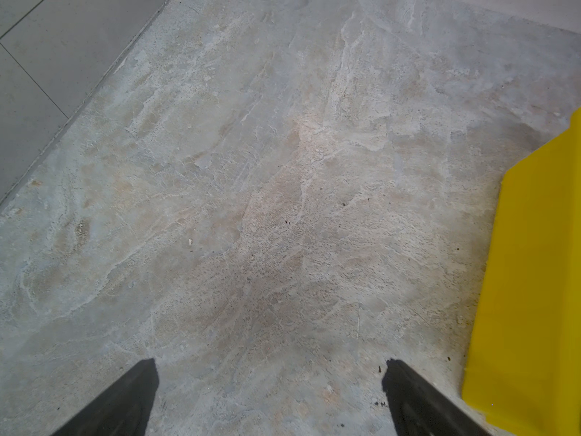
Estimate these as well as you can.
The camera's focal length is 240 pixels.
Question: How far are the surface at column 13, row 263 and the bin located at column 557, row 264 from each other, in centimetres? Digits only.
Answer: 39.7

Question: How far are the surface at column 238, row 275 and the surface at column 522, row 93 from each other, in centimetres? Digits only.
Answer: 39.4

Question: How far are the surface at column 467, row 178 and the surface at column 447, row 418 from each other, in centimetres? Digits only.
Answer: 25.6

